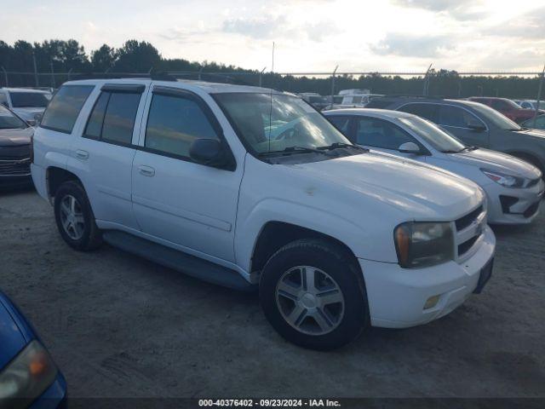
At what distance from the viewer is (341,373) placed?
10.3ft

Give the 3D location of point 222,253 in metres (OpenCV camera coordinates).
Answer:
(-0.39, 0.39, 3.78)

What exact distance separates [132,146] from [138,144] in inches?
3.3

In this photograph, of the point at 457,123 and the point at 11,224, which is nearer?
the point at 11,224

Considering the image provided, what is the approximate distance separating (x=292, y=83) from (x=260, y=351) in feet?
55.2

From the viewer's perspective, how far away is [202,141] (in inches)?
141

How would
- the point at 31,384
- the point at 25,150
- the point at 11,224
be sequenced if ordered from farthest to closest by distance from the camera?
1. the point at 25,150
2. the point at 11,224
3. the point at 31,384

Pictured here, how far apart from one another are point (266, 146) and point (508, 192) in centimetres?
378

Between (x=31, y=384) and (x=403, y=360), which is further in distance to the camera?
(x=403, y=360)

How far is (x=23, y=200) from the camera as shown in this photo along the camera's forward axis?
7.55 meters

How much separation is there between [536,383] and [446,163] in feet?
11.9

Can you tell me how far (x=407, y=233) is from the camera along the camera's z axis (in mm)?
2986

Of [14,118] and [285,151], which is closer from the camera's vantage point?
[285,151]

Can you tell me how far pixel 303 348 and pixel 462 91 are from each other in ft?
70.7

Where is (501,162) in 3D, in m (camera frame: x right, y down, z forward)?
(3.06, -0.56, 6.39)

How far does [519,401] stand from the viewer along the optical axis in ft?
9.53

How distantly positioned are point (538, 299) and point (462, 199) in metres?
1.65

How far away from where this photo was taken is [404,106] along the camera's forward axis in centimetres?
905

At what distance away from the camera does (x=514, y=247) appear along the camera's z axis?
5.77m

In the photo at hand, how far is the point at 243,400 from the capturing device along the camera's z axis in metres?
2.85

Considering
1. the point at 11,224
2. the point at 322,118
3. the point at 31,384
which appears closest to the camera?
the point at 31,384

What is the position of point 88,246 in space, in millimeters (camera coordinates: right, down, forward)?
(-1950, 446, 5078)

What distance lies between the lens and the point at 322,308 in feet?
10.8
